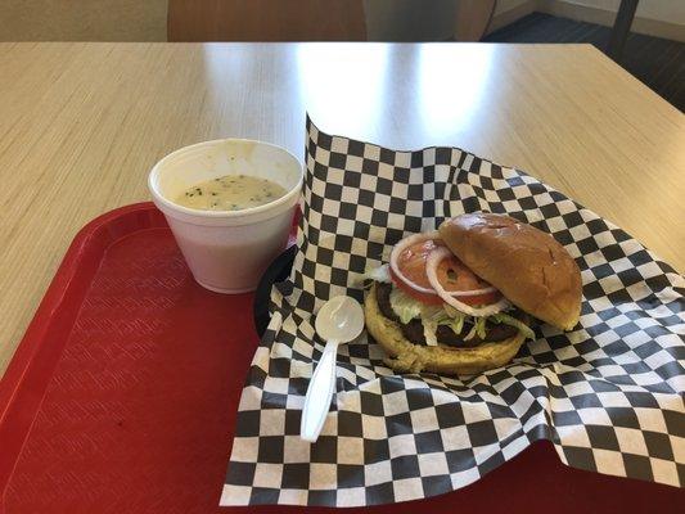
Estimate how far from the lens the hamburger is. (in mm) 566
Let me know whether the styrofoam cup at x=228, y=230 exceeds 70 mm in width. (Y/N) Y.
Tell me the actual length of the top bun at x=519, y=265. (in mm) 101
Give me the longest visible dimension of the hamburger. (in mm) 141
